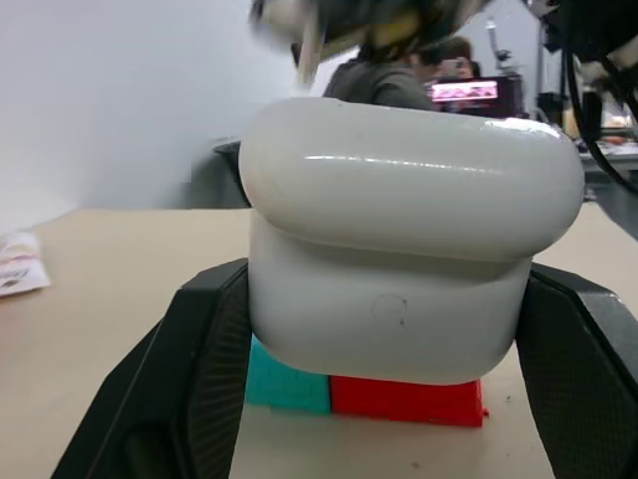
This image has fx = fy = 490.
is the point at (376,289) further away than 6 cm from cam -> yes
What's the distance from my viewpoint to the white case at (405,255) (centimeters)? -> ~7.9 cm
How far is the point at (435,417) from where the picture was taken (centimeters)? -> ~23.6 cm
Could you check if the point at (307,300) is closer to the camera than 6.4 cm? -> no
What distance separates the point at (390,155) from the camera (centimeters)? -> ~7.2 cm
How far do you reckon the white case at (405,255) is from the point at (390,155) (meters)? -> ~0.017 m
